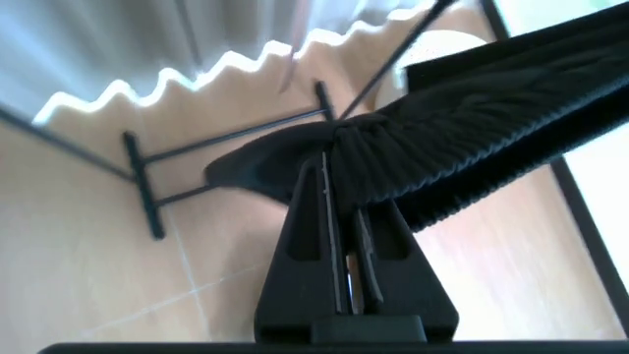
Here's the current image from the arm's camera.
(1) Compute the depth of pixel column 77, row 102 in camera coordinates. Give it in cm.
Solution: Close to 113.8 cm.
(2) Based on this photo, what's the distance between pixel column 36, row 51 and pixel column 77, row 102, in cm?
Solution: 32.0 cm or so.
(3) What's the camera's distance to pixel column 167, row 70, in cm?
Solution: That's 119.5 cm.
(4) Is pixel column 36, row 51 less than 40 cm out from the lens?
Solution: No.
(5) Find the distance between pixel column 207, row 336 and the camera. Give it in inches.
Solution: Roughly 42.6 in from the viewpoint.
